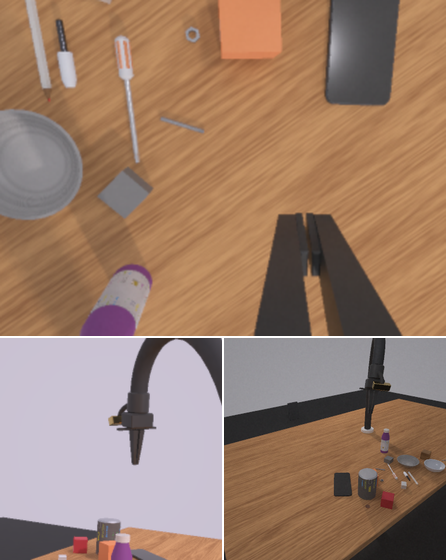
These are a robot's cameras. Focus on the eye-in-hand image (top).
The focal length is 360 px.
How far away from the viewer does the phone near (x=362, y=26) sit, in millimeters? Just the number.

365

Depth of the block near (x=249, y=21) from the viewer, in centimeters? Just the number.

32.1

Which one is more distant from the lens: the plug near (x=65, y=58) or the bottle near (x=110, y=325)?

plug

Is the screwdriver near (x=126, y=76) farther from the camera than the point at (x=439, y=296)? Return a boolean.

false

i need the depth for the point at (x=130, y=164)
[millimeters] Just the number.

401

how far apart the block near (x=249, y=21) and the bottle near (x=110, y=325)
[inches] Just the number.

11.4

